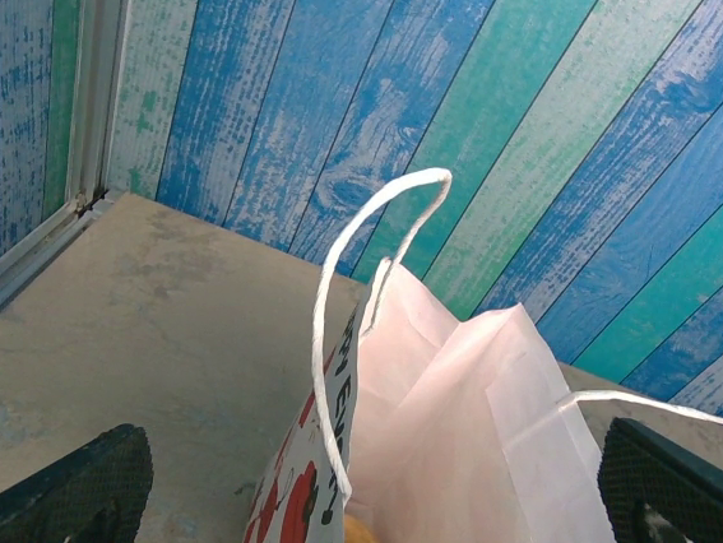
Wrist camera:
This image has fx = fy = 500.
Estimate the camera's range to point 264,172. Use a full sentence.
Answer: The camera is separated from point 264,172 by 25.2 in.
What's the camera depth reading for point 431,446? Use a full sentence.
Answer: The z-distance from the camera to point 431,446 is 13.2 in.
How much depth separates point 75,393 from point 49,131? Use a full sentence.
Answer: Taking point 75,393 as the reference, point 49,131 is farther away by 4.7 in.
